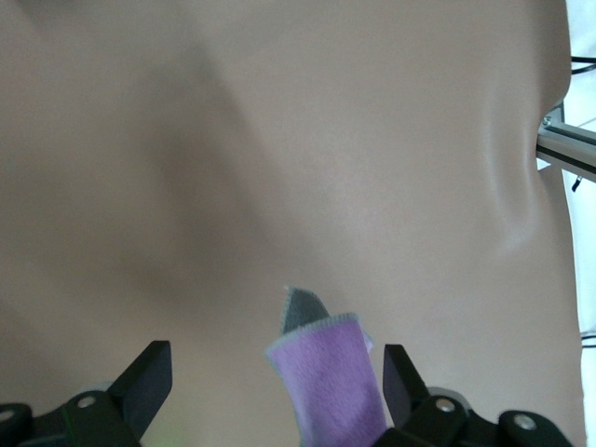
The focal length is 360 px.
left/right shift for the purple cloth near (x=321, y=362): right: 23 millimeters
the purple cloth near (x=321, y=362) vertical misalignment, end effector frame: down: 25 millimeters
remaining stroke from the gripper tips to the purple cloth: 53 millimeters
